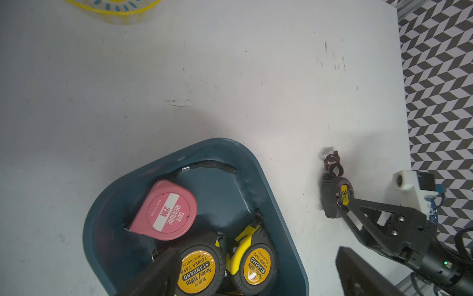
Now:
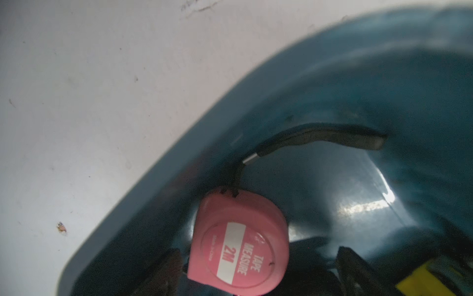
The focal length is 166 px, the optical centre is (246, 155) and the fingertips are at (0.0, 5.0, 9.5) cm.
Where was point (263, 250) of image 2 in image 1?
[185, 209]
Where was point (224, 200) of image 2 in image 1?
[169, 183]
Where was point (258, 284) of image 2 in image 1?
[177, 230]
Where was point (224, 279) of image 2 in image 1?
[157, 228]
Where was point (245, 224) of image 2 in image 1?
[179, 195]
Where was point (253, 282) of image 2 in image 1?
[174, 229]
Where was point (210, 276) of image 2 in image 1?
[147, 227]
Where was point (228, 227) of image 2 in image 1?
[169, 196]
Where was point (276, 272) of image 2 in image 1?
[188, 222]
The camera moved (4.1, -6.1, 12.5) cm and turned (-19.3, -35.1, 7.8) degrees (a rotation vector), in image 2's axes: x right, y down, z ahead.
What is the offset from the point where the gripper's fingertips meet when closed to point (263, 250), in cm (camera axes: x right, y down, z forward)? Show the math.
Same point in image 1: (185, 209)
Lens distortion: small
With the camera's turn undone = (185, 209) rotated by (19.3, 35.1, -7.8) degrees = (295, 150)
Disparity in y = 150 - 250 = -100 px
Pixels from centre = 150 - 155 = -5 px
Depth = (focal length * move down - pixels from centre * move ahead) / disparity = (166 * (-6.1) - (-5) * 12.5) / (-100) = (-1012.6 - (-62.5)) / (-100) = -950.1 / (-100) = 9.5 cm
Right of the camera: about 1.0 cm
Down from the camera: about 5.1 cm
Offset = (right, down, depth) - fingertips = (1.0, 5.1, 9.5) - (0.0, 5.0, 9.5) = (1.0, 0.1, 0.0) cm
Would the fingertips close on that exact spot? yes
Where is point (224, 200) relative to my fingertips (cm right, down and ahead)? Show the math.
Same point in image 1: (169, 183)
Lens distortion: small
With the camera's turn undone = (169, 183) rotated by (19.3, 35.1, -7.8) degrees = (277, 128)
Disparity in y = 128 - 200 = -72 px
Pixels from centre = 128 - 155 = -27 px
Depth = (focal length * move down - pixels from centre * move ahead) / disparity = (166 * (-6.1) - (-27) * 12.5) / (-72) = (-1012.6 - (-337.5)) / (-72) = -675.1 / (-72) = 9.4 cm
Right of the camera = (x - centre x) * depth / focal length = (224 - 246) * 9.4 / 166 = -1.2 cm
Down from the camera = (y - centre y) * depth / focal length = (200 - 155) * 9.4 / 166 = 2.5 cm
Offset = (right, down, depth) - fingertips = (-1.2, 2.5, 9.4) - (0.0, 5.0, 9.5) = (-1.2, -2.5, -0.1) cm
Would the fingertips close on that exact spot? no
